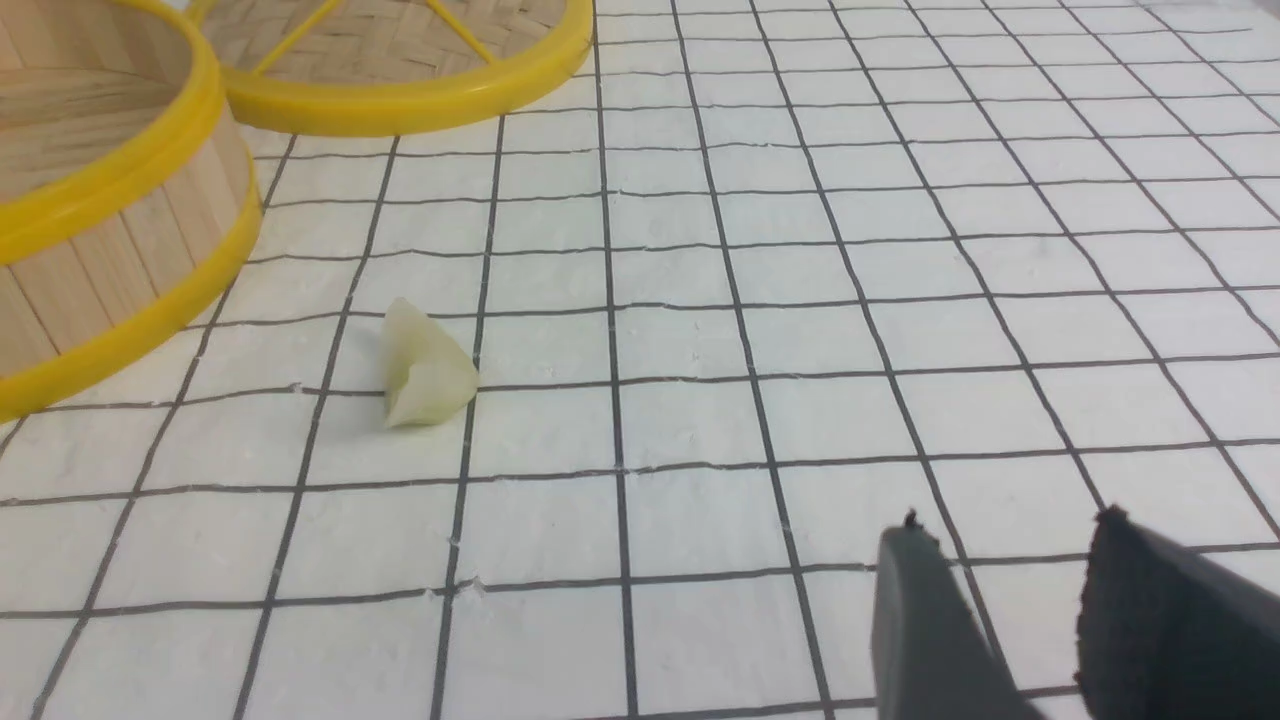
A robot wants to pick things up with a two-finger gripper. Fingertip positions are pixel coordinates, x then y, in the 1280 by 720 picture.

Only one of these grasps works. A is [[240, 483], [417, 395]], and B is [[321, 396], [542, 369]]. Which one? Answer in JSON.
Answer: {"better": "B", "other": "finger_hits_object"}

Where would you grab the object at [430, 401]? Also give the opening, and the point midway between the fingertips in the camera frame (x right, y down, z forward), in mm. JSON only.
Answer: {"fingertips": [[356, 386], [503, 356]], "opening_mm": 49, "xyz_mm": [-76, -2, 304]}

